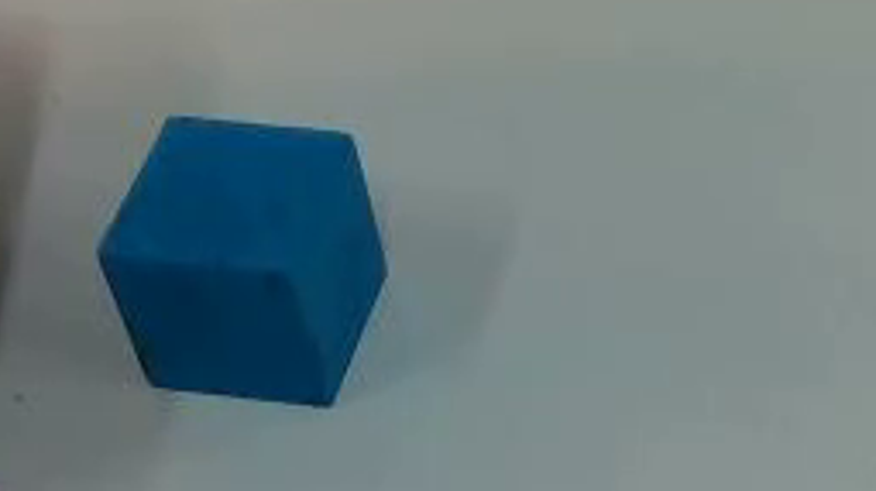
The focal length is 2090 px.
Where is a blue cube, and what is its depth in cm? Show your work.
Location: (238, 252)
Opposite edges: (229, 392), (255, 126)
Size in pixels = sqrt((255 - 229)^2 + (392 - 126)^2) = 267 px
True size: about 6.6 cm
Distance = focal length * true size / size in pixels = 2090 * 6.6 / 267 = 51.7 cm
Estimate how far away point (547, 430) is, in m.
0.51
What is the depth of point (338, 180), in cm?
50.8
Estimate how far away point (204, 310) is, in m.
0.50
